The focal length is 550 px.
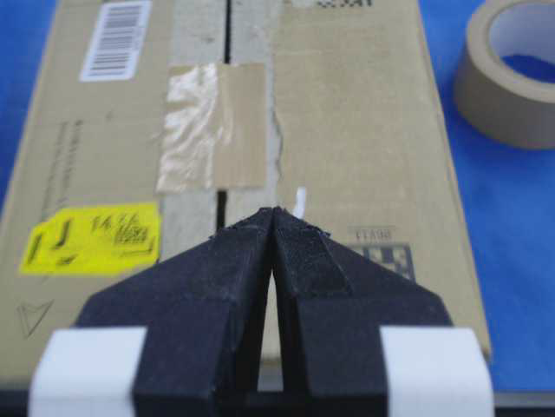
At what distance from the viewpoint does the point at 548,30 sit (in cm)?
39.4

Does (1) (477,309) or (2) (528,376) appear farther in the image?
(2) (528,376)

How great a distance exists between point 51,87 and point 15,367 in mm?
145

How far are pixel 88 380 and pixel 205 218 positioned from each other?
16.5 cm

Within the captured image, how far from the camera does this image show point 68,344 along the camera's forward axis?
0.067 meters

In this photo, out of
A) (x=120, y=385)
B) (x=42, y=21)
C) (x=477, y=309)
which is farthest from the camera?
(x=42, y=21)

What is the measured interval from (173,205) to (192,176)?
0.052 ft

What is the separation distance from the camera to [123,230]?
0.226m

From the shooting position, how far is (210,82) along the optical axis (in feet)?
0.874

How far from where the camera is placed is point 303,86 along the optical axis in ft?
0.861

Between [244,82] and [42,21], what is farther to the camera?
[42,21]

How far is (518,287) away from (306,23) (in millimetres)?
197

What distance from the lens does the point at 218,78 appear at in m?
0.267

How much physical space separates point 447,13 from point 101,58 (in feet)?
0.956

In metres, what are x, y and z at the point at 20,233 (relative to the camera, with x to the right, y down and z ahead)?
(-0.104, 0.012, 0.230)

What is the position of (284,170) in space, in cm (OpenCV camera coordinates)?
(0.7, -1.4, 23.7)

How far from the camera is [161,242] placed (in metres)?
0.222

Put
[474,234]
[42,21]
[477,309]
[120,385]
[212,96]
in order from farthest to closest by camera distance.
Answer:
[42,21] → [474,234] → [212,96] → [477,309] → [120,385]

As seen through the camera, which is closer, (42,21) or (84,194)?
(84,194)

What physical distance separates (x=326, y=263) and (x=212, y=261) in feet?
0.066

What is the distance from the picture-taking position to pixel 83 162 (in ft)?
0.817

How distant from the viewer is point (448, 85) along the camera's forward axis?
1.333ft

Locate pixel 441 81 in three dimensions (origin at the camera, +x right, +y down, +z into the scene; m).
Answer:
(0.129, -0.091, 0.409)
